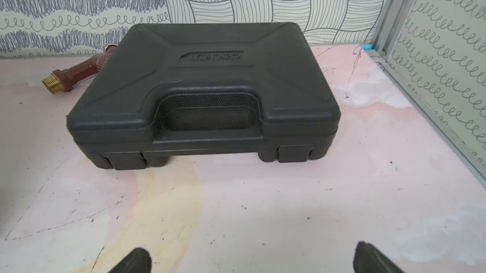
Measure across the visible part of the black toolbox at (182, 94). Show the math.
Actual size ≈ 22.4 cm
Edge pixels: (79, 99), (329, 88)
Size in the image = √((329 - 79)² + (99 - 88)²) = 250 px
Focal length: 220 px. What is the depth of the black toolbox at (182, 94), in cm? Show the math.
Distance = focal length · actual size / size in the image = 220 · 22.4 / 250 = 19.7 cm
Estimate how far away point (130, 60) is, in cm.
23.4
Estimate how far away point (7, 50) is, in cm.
37.7
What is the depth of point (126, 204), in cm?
19.8
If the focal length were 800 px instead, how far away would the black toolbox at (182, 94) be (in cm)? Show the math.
Distance = focal length · actual size / size in the image = 800 · 22.4 / 250 = 71.7 cm
